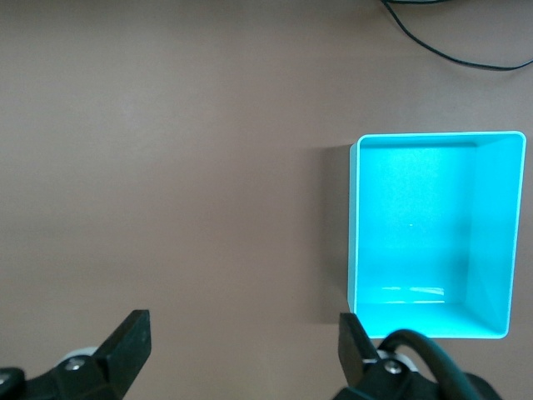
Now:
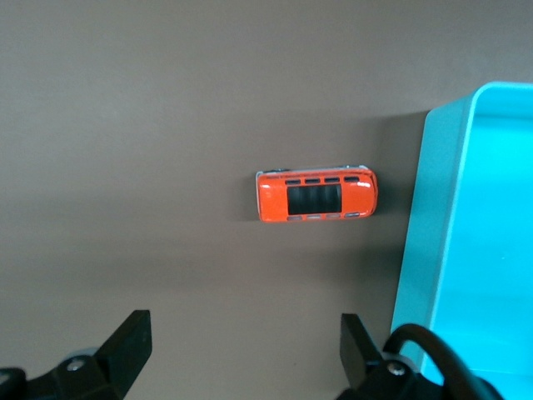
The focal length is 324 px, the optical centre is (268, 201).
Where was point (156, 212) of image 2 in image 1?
[210, 194]
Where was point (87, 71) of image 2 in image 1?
[174, 108]
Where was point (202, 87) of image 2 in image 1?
[243, 119]
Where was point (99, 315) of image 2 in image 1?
[168, 260]
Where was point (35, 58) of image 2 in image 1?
[144, 100]
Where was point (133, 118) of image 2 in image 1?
[200, 136]
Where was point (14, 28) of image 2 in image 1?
[134, 83]
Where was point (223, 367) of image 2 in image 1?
[246, 297]
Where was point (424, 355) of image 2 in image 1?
[363, 267]
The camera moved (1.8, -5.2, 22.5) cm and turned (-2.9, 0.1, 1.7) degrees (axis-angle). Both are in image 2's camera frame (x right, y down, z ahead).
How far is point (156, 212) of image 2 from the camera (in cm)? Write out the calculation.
Match in image 1: (210, 194)
Lens distortion: small
With the camera's turn undone = (210, 194) rotated by (2.9, -0.1, -1.7) degrees = (209, 179)
Disparity in x = 209 − 156 = 53 px
Pixels from centre = 209 − 268 = -59 px
Depth = (focal length × move right − pixels from centre × move ahead) ÷ disparity = (324 × 1.8 − (-59) × 22.5) ÷ 53 = (583.2 − (-1327.5)) ÷ 53 = 1910.7 ÷ 53 = 36.1 cm
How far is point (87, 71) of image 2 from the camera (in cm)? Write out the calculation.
Match in image 1: (174, 108)
Lens distortion: small
With the camera's turn undone = (174, 108) rotated by (2.9, -0.1, -1.7) degrees = (169, 93)
Disparity in x = 169 − 87 = 82 px
Pixels from centre = 169 − 268 = -99 px
Depth = (focal length × move right − pixels from centre × move ahead) ÷ disparity = (324 × 1.8 − (-99) × 22.5) ÷ 82 = (583.2 − (-2227.5)) ÷ 82 = 2810.7 ÷ 82 = 34.3 cm
